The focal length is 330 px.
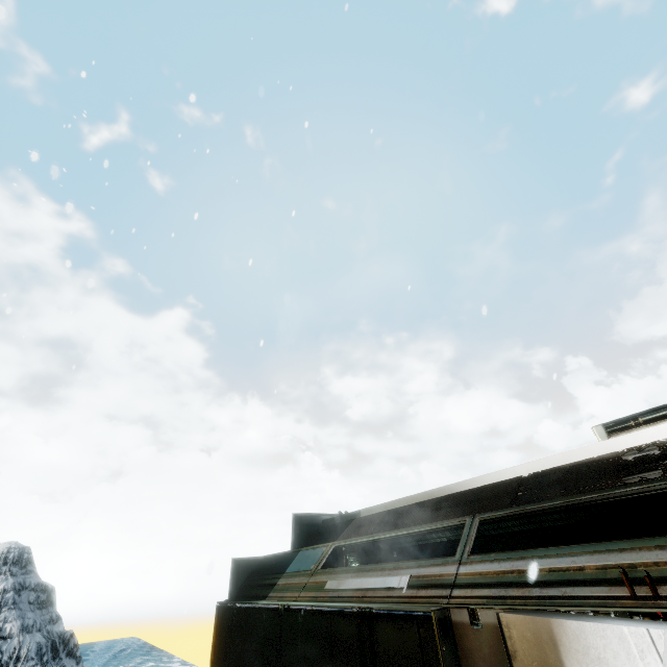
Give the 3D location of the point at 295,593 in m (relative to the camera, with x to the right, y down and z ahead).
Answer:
(-0.72, 4.95, 6.35)

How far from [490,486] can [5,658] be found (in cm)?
1231

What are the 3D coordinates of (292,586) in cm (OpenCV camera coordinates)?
(-83, 507, 669)

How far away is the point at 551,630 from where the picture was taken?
8.00 feet

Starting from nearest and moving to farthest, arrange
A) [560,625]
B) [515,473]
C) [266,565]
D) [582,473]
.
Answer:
1. [560,625]
2. [582,473]
3. [515,473]
4. [266,565]

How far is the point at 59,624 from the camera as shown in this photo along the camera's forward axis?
10.0 m

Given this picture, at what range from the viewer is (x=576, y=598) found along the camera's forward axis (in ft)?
9.48

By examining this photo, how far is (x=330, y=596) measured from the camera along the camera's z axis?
545cm

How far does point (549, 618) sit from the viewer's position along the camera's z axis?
2.46m

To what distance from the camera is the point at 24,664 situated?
831 centimetres

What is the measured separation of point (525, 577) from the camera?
3379mm

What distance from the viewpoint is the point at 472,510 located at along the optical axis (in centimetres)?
591

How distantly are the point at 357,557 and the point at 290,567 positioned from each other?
3.86m

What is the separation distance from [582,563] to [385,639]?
8.02 ft

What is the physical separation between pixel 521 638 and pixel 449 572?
1532 millimetres

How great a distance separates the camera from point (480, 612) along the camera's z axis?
3396 mm

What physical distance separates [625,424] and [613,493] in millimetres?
5033

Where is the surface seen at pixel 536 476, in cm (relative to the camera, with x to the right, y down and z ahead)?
(344, 243, 565)

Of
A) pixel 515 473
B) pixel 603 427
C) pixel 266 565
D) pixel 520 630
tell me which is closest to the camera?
pixel 520 630

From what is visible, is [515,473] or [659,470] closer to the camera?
[659,470]

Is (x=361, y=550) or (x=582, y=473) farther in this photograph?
(x=361, y=550)

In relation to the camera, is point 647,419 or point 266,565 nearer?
point 647,419

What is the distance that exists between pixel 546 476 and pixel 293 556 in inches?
232
